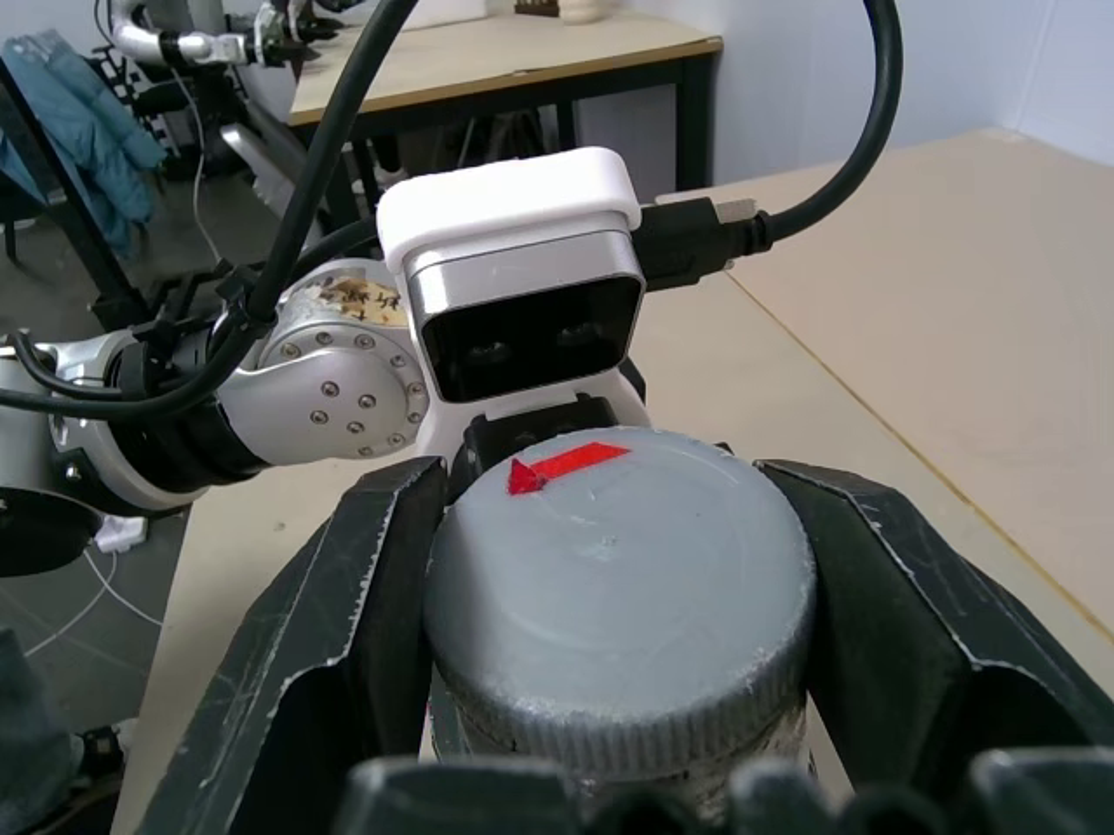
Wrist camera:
How wide should I open the fingers to get around the grey lid at x=620, y=609?
a) 6 centimeters
b) 4 centimeters
c) 2 centimeters
d) 3 centimeters
b
Estimate the distance between the camera and the grey lid at x=620, y=609.
a) 7 centimeters
b) 14 centimeters
a
